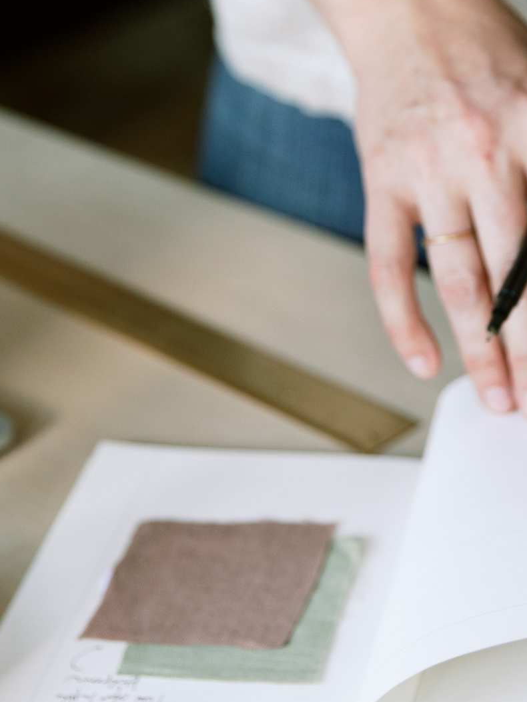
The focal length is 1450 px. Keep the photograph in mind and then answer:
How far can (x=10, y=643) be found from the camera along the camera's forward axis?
658 millimetres

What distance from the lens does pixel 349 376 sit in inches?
32.7

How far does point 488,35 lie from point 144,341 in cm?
27

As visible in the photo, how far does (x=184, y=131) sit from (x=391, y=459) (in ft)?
7.87

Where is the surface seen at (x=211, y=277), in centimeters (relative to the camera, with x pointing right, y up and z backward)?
(-3, 5, -93)

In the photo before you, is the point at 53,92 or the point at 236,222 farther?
the point at 53,92

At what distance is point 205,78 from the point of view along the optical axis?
3.35 metres

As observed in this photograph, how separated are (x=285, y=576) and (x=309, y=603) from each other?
0.06ft

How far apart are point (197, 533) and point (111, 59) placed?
2834mm

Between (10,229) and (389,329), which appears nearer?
(389,329)

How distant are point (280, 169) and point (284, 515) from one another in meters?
0.42

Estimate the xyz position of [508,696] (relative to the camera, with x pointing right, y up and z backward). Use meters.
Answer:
(0.10, -0.14, -0.58)

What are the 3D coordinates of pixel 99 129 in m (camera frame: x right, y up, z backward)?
(-0.35, 0.47, -3.09)

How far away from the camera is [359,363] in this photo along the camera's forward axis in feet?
2.76

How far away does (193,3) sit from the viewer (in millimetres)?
3660

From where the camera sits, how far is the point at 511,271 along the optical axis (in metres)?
0.69

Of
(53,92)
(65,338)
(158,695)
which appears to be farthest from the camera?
(53,92)

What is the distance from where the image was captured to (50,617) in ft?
2.19

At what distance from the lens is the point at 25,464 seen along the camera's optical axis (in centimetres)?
78

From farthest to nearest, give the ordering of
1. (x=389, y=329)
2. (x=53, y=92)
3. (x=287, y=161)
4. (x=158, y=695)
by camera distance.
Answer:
(x=53, y=92) > (x=287, y=161) > (x=389, y=329) > (x=158, y=695)

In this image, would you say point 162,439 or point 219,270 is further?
point 219,270

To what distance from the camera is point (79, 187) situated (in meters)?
1.05

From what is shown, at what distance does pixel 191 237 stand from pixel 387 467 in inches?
11.5
